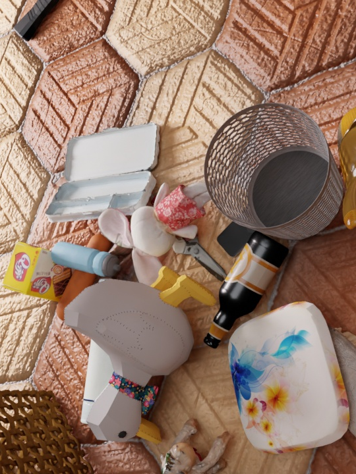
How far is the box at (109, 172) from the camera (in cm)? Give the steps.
Edges: (50, 220), (159, 126)
Real size ≈ 25.5 cm
Size in the image = √((159 - 50)² + (220 - 126)²) = 144 px
Focal length ≈ 600 px
Depth = focal length · real size / size in the image = 600 · 25.5 / 144 = 106.2 cm
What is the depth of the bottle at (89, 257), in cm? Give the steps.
Edges: (50, 251), (120, 268)
Real size ≈ 11.8 cm
Size in the image = √((120 - 50)² + (268 - 251)²) = 72 px
Depth = focal length · real size / size in the image = 600 · 11.8 / 72 = 98.3 cm
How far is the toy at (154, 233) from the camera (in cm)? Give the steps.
Edges: (98, 218), (224, 276)
Real size ≈ 21.8 cm
Size in the image = √((224 - 98)² + (276 - 218)²) = 139 px
Depth = focal length · real size / size in the image = 600 · 21.8 / 139 = 94.1 cm
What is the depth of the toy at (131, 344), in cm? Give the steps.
Edges: (158, 276), (158, 442)
Real size ≈ 24.3 cm
Size in the image = 442 - 276 = 166 px
Depth = focal length · real size / size in the image = 600 · 24.3 / 166 = 87.8 cm
